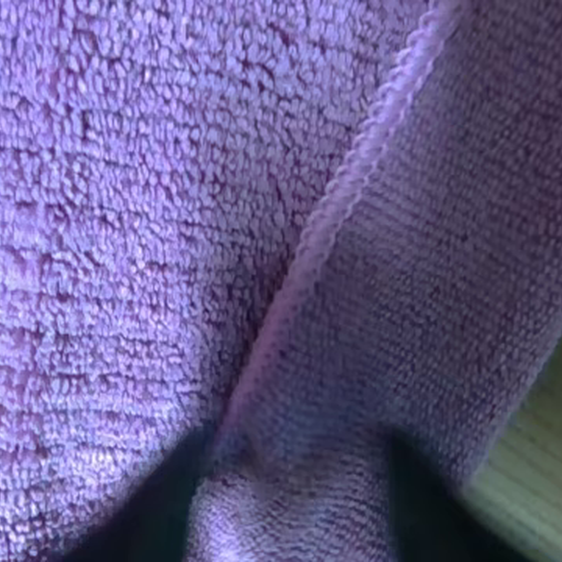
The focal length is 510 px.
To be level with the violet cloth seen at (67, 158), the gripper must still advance 6 mm.
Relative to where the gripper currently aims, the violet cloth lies 33 mm to the left and 56 mm up.
